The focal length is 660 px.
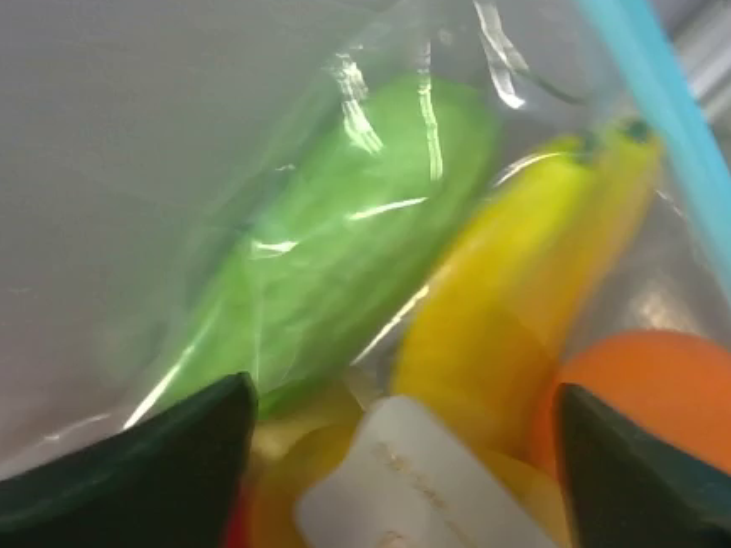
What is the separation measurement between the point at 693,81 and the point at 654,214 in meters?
0.05

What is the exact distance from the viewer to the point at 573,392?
137 mm

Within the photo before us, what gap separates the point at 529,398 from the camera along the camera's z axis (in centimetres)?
14.7

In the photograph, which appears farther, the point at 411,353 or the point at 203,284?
the point at 203,284

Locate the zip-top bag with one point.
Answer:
(228,112)

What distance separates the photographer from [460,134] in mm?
151

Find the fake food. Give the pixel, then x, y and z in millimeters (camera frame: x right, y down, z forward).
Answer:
(466, 363), at (22, 19, 139)

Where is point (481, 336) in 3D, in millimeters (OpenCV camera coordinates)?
(25, 13, 140)

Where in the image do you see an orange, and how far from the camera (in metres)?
[667, 405], 0.164 metres

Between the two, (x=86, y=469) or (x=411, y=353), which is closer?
(x=86, y=469)

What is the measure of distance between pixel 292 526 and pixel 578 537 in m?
0.06

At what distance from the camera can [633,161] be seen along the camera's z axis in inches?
5.71

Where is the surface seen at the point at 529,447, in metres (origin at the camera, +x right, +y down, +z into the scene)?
(0.038, 0.040, 0.147)

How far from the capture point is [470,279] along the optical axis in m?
0.14

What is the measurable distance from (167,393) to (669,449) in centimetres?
13.0

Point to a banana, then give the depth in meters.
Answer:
(515, 295), 0.141 meters

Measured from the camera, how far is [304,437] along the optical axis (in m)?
0.15

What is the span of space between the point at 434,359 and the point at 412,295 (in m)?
0.02

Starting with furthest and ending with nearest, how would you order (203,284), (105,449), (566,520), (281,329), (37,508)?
1. (203,284)
2. (281,329)
3. (566,520)
4. (105,449)
5. (37,508)

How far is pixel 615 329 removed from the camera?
24.1cm

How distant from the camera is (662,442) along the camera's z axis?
10.2 centimetres
